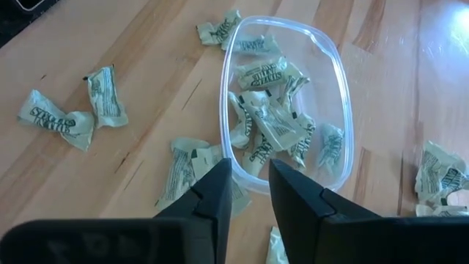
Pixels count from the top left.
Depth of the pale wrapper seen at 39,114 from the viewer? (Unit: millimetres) 168 millimetres
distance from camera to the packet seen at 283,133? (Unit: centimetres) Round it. 19 centimetres
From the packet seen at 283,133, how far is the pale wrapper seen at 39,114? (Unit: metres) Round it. 0.18 metres
